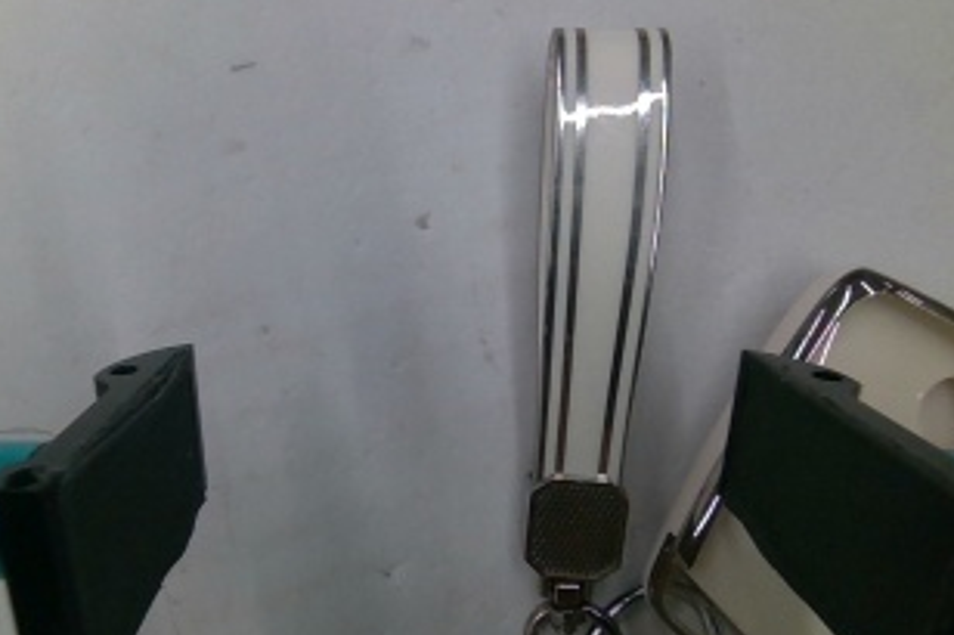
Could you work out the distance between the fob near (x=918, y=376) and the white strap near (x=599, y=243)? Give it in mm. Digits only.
55
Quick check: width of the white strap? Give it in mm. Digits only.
17
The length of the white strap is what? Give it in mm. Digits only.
69
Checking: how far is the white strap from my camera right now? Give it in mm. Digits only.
102
